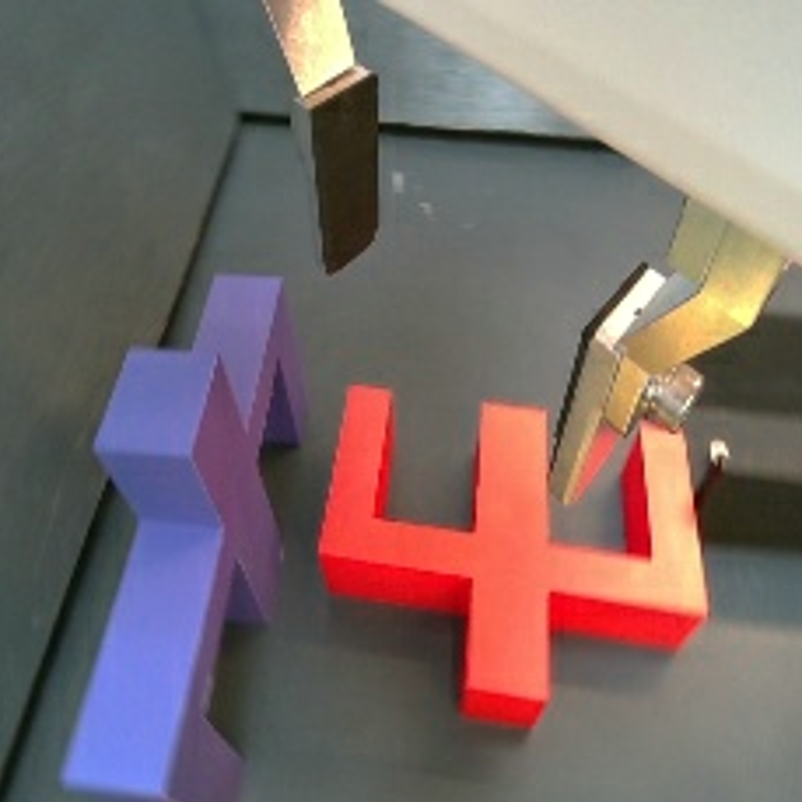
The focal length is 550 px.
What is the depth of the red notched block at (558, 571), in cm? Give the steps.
Real size ≈ 15.4 cm
Edge pixels: (324, 537), (705, 593)
Apparent size = √((705 − 324)² + (593 − 537)²) = 385 px
Depth = focal length × real size / apparent size = 550 × 15.4 / 385 = 22.0 cm
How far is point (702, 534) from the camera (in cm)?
25.1
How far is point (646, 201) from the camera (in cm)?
36.7
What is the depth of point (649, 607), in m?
0.215
